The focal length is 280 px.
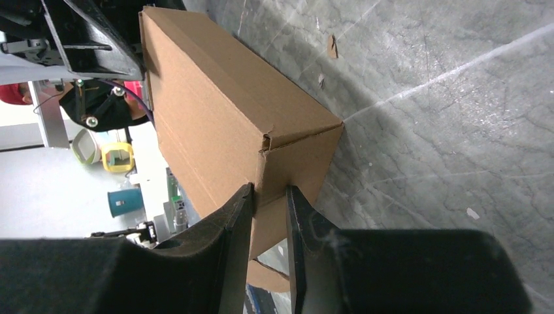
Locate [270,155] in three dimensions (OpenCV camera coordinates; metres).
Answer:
(-0.005, 0.000, 0.125)

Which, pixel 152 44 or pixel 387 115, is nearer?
pixel 387 115

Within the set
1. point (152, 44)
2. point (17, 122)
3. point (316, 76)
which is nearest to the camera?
point (316, 76)

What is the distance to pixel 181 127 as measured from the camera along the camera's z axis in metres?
0.21

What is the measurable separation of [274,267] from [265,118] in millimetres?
188

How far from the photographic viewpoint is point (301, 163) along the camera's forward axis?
0.14 metres

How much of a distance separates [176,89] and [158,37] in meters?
0.04

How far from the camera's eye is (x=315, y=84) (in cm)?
16.4

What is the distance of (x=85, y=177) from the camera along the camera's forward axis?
2.87 metres

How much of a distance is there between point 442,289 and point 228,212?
82 mm

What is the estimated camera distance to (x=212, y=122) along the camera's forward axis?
0.539 ft

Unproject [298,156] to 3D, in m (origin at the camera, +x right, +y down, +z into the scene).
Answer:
(0.008, 0.000, 0.139)

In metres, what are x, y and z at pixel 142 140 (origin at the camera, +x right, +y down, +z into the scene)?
(-1.494, -0.164, 3.025)

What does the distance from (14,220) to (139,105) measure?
2.15m

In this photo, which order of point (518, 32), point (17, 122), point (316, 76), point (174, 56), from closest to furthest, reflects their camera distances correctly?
point (518, 32) < point (316, 76) < point (174, 56) < point (17, 122)

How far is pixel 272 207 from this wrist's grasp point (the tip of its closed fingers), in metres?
0.01

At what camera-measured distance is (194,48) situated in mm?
180

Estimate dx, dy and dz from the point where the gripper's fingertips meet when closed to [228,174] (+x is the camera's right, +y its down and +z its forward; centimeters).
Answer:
(-2.5, -0.7, 1.6)

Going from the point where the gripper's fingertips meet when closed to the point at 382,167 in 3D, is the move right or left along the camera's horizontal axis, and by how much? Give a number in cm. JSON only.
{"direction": "right", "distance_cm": 5.2}

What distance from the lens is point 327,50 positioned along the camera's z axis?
15.0 cm

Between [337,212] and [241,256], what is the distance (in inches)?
3.15

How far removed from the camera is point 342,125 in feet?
0.48

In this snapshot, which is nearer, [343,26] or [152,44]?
[343,26]

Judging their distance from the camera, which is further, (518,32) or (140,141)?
(140,141)

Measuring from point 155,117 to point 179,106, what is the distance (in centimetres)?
8.1

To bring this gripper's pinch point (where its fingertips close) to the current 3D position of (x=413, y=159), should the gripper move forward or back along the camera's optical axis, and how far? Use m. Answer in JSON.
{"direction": "back", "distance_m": 0.034}

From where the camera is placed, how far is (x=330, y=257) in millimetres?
38
